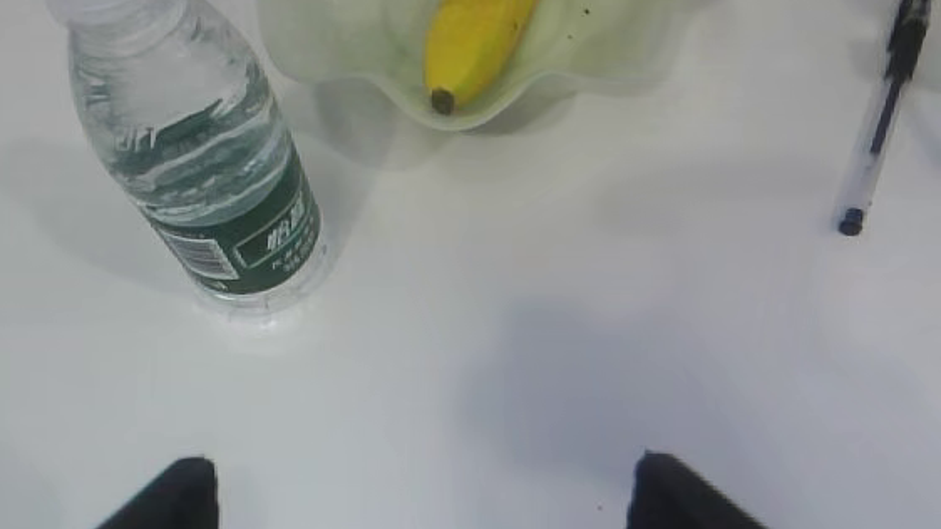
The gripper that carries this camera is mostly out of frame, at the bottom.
**Question:** How should I move, left or right, to get my gripper in line with the bottle located at 195,139?
**Answer:** Left.

**Question:** In the gripper's frame of reference, is the bottle located at 195,139 up or down from the jaws' axis, and how much?
**Answer:** 2.9 cm up.

**Question:** Quick check: fingertips to the bottle located at 195,139, along the approach axis, how far?
**Answer:** About 14.3 cm.

